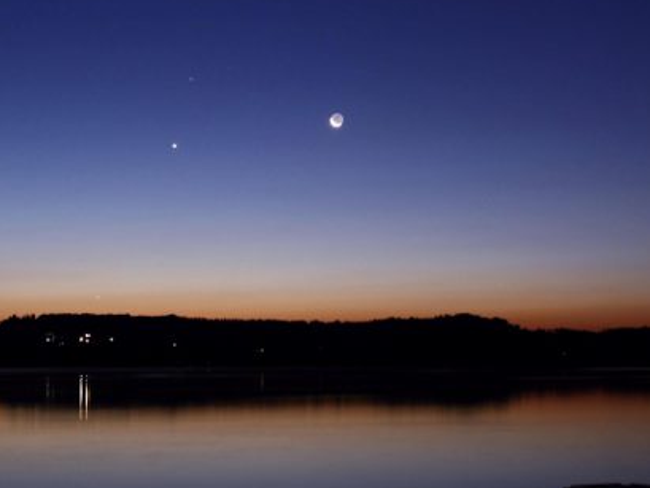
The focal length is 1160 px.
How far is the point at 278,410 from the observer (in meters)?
64.1

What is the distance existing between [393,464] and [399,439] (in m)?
9.55

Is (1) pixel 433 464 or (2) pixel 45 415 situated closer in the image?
(1) pixel 433 464

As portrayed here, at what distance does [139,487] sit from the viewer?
2957cm

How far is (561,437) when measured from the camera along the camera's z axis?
46.3 m

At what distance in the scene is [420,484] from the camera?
30947mm

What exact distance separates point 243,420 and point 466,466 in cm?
2180

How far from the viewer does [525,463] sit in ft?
119

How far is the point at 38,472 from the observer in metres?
32.5

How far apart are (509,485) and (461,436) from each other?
16328mm

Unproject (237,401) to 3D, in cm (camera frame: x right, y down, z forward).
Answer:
(-569, 1028, 7540)

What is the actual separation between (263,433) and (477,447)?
9906 millimetres

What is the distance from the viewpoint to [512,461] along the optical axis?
36800mm

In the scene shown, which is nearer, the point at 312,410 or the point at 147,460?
the point at 147,460

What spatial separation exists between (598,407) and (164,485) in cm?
4457

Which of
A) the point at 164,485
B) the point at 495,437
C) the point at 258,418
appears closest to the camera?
the point at 164,485

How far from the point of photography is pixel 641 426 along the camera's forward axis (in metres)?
52.6

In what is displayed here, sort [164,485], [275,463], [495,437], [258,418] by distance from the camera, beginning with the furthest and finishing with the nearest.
[258,418], [495,437], [275,463], [164,485]

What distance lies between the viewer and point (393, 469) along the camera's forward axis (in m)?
34.3

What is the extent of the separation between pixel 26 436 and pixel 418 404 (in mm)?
31085

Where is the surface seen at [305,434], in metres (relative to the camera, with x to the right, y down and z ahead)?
(-0.77, 7.75, 47.09)

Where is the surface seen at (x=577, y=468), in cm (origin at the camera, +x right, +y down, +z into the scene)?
(749, 668, 3510)

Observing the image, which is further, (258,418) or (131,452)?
(258,418)
